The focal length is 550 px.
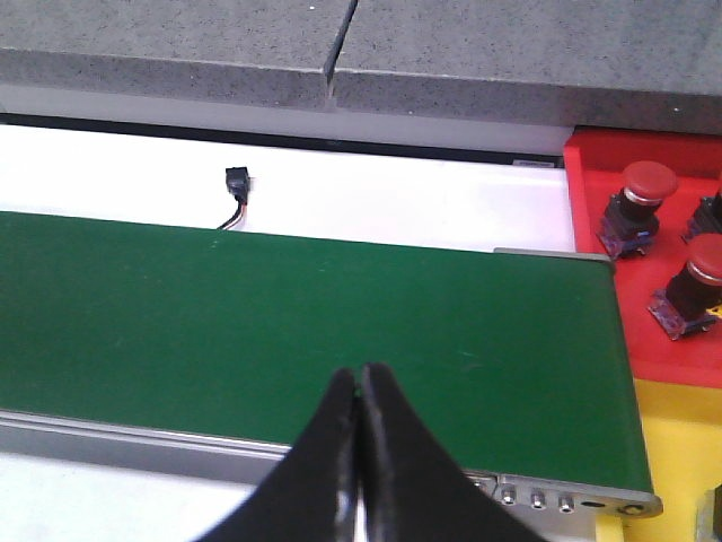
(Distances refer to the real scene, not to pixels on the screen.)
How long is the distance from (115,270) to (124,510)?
0.152 m

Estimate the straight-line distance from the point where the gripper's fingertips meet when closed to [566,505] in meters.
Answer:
0.214

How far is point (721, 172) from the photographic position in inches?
19.73

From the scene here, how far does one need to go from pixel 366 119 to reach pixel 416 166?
0.219ft

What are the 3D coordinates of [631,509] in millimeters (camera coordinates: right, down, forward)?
(137, 126, 281)

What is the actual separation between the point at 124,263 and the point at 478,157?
1.117ft

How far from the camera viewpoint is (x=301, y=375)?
325mm

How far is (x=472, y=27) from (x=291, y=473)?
1.698 ft

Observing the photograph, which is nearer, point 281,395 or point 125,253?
point 281,395

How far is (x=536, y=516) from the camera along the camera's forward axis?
1.081ft

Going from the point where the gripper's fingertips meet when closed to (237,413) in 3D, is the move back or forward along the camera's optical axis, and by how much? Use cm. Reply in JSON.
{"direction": "forward", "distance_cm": 19.4}

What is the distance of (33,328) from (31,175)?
0.267 m

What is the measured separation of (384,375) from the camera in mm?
108

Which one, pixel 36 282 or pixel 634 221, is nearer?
pixel 36 282

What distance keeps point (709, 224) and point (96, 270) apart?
453 mm

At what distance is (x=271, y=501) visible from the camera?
68 millimetres

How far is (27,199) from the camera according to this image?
53.3 cm

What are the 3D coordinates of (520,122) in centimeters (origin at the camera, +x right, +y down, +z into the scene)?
(14.9, -12.3, 50.9)

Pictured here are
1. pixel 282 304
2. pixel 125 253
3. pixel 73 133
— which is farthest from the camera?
pixel 73 133

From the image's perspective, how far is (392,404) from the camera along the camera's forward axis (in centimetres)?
9.4

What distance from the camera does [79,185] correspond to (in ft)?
1.778

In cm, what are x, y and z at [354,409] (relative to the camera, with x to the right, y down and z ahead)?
(0.0, 2.5, 9.3)

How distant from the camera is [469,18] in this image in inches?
20.82

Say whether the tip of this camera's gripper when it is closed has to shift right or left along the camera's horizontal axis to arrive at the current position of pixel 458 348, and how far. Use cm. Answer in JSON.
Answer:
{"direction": "right", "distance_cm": 5.7}

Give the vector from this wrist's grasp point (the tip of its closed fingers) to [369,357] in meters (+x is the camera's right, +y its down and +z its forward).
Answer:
(0.004, 0.027, 0.215)

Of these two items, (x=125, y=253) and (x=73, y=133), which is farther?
(x=73, y=133)

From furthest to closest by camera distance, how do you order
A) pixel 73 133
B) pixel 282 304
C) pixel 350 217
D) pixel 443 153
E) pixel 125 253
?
pixel 73 133, pixel 443 153, pixel 350 217, pixel 125 253, pixel 282 304
